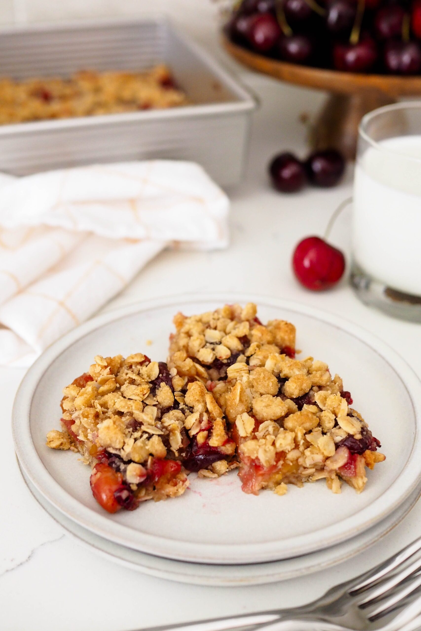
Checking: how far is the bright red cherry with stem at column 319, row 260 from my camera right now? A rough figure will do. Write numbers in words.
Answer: forty-seven centimetres
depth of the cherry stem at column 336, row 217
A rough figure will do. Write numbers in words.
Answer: fifty-five centimetres
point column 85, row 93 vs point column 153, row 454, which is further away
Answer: point column 85, row 93
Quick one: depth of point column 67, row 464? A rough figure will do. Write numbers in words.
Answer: thirty-seven centimetres
